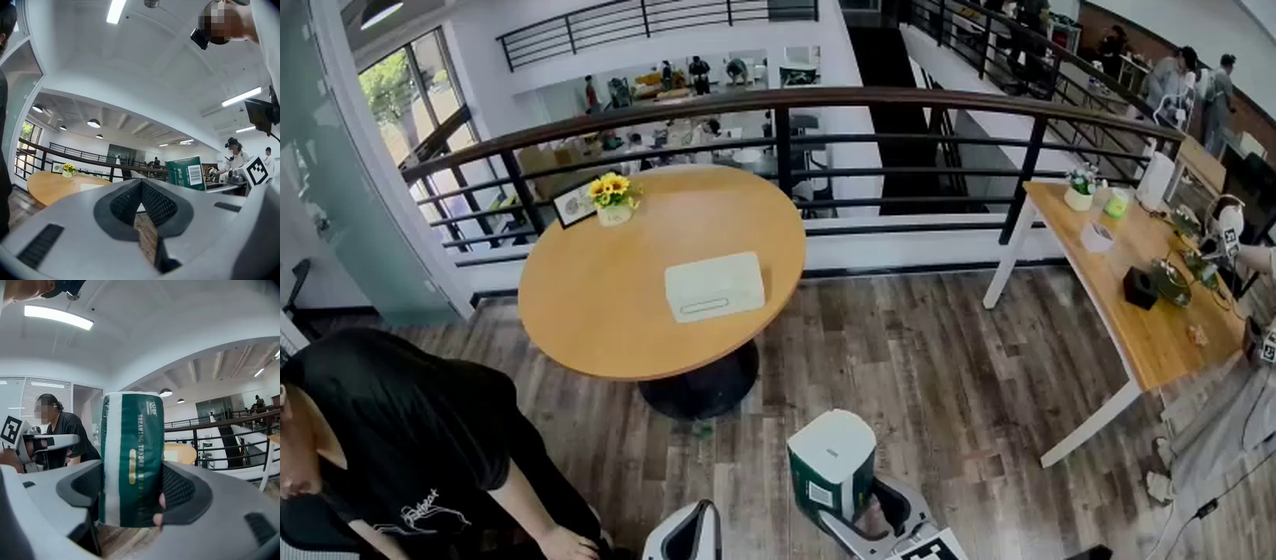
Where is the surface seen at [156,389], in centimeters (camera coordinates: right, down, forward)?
(103.8, -196.1, 530.3)

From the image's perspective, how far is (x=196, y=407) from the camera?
525.5 cm

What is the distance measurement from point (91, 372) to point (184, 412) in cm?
571.1

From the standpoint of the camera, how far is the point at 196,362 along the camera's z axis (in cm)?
312.1

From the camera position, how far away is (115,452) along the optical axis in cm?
7.8

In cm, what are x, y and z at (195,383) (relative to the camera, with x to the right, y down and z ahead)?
(370.7, -235.5, 501.1)

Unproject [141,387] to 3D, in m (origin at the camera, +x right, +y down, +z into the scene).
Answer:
(0.083, -1.872, 4.774)

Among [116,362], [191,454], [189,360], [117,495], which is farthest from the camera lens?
[116,362]

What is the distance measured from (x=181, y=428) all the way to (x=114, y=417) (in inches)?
55.74

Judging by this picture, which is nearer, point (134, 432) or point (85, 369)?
point (134, 432)

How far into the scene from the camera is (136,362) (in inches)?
66.77

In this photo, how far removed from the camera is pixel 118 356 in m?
2.088

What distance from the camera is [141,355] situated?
5.257 feet

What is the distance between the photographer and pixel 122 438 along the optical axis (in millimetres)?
81

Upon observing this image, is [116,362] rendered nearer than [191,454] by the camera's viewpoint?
No

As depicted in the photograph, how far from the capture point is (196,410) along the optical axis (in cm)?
516.3

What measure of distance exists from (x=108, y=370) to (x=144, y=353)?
1.326 meters

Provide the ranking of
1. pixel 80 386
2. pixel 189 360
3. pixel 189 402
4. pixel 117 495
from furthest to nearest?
pixel 189 402, pixel 80 386, pixel 189 360, pixel 117 495

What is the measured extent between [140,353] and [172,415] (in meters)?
5.192

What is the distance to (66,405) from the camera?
4.597ft

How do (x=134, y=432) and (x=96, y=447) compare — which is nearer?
(x=134, y=432)

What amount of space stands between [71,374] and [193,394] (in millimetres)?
6293

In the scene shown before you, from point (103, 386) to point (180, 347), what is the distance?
201.4cm
